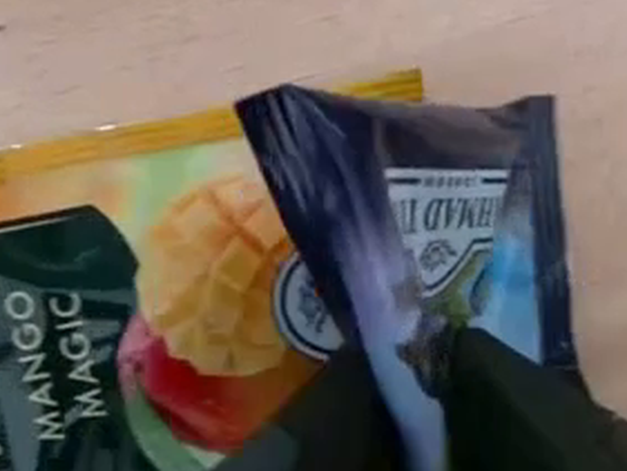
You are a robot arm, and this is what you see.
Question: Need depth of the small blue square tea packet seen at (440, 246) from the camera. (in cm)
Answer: 9.6 cm

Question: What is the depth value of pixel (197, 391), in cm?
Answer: 11.3 cm

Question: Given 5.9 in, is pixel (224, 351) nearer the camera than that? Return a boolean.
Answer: True

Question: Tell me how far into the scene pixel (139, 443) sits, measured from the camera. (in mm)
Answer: 114 mm

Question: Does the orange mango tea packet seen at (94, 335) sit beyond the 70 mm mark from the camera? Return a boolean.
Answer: True

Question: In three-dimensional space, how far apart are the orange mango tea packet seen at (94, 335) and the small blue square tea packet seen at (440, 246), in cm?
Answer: 5.6 cm

